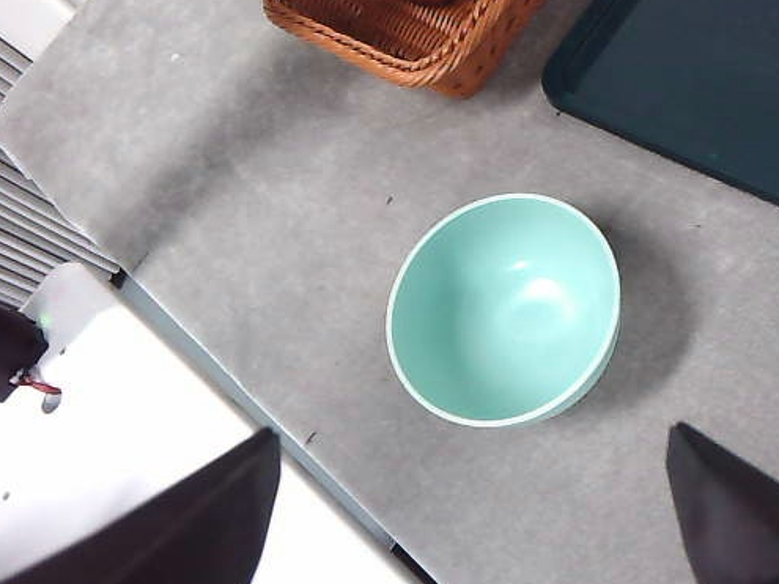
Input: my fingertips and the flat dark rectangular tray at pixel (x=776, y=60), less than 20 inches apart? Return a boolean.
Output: True
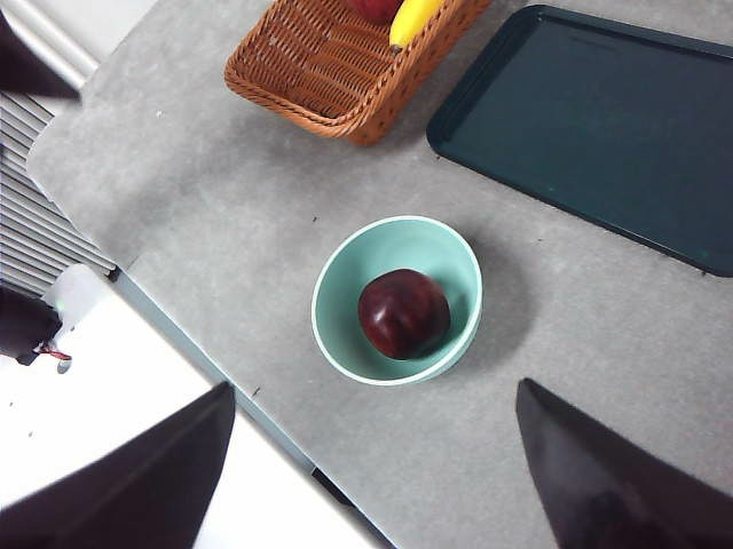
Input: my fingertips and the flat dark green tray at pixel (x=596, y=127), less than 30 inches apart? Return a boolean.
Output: True
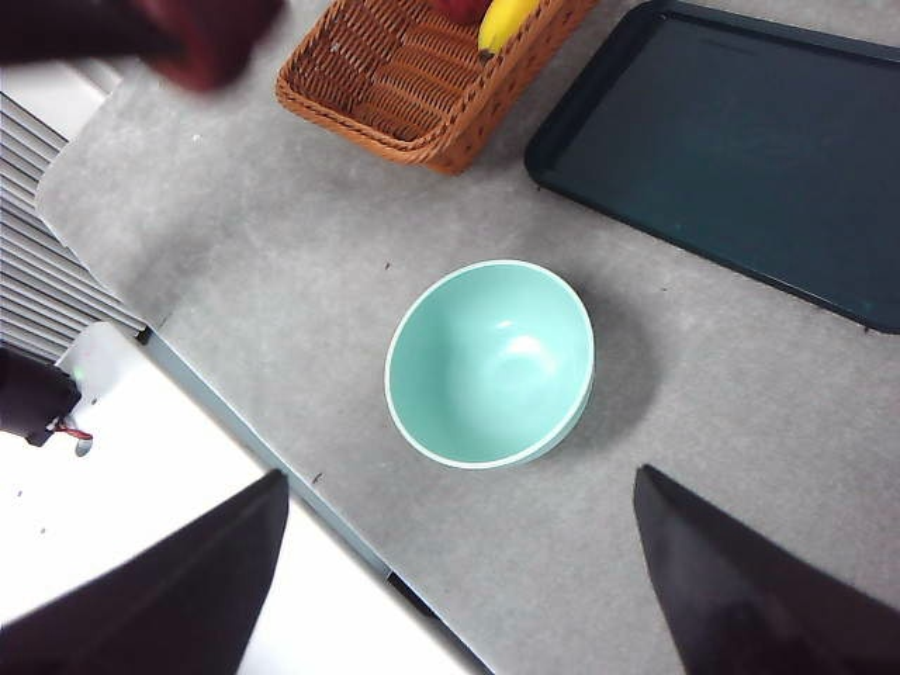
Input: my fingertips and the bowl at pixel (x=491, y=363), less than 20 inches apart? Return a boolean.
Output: True
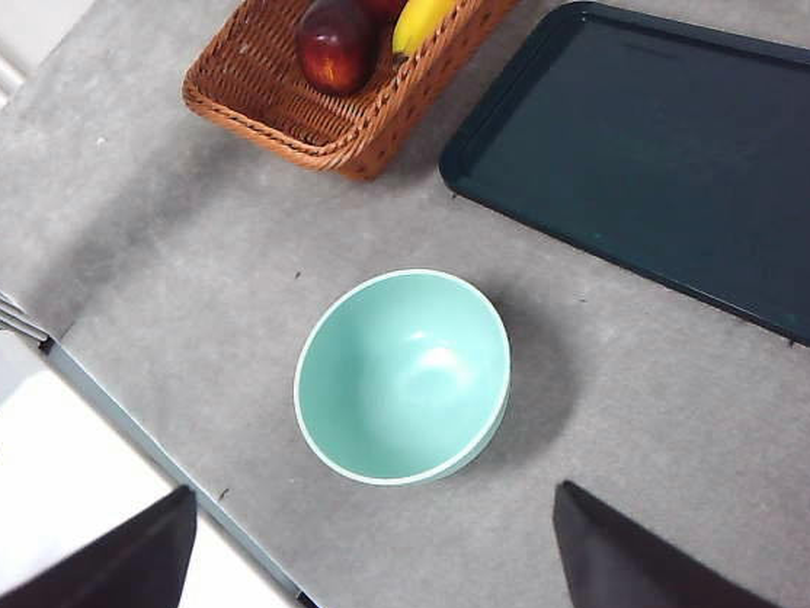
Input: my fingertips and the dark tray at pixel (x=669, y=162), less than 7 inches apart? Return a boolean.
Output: False
